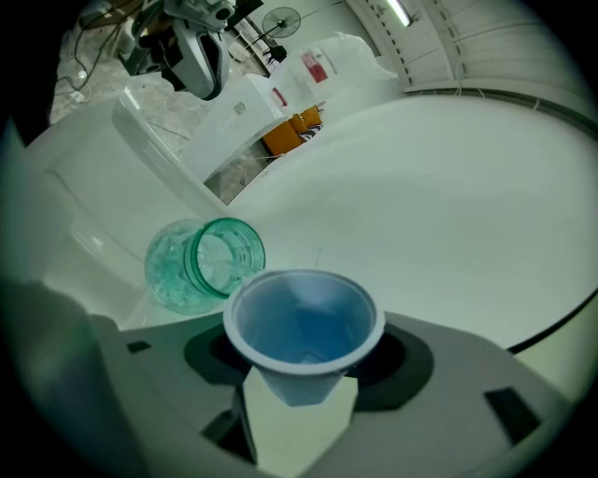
What's the distance from my viewpoint to the cup located at (302,325) (cm)?
=> About 10.6 centimeters.
How far from the cup located at (302,325) is the spot at pixel (202,199) (cm)?
=> I'd say 33.8 centimeters.
Which is further off, the spot at pixel (303,289) or the spot at pixel (389,147)?
=> The spot at pixel (389,147) is more distant.
Which one is less deep in the scene, the spot at pixel (262,173) or the spot at pixel (257,251)?
=> It's the spot at pixel (257,251).
Determine the distance from the spot at pixel (267,137) to the spot at pixel (262,173). Use cm.
=> Straight line: 64.3 centimeters.
